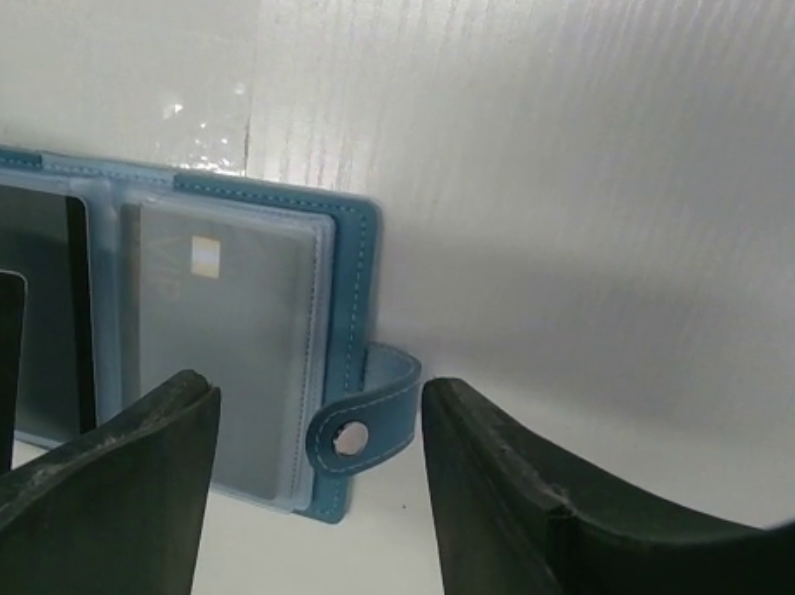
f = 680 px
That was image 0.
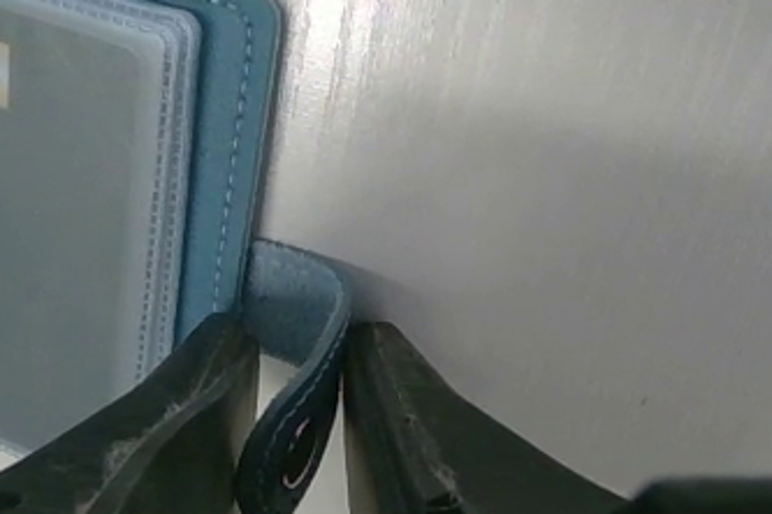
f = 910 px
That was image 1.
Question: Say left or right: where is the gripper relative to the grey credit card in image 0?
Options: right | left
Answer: right

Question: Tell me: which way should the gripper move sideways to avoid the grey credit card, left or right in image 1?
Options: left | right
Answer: right

